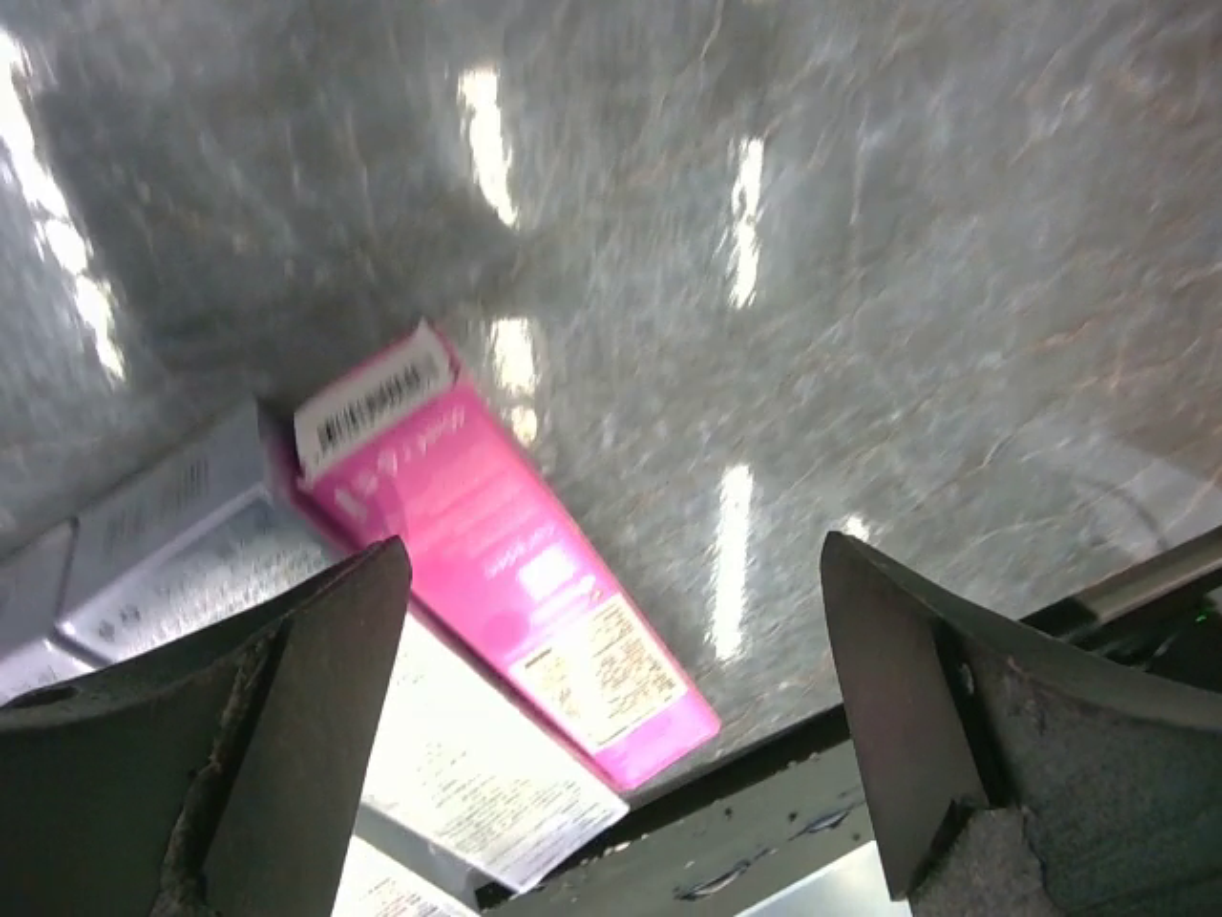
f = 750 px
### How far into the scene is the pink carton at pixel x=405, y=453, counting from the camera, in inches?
5.7

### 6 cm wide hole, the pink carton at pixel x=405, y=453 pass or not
Yes

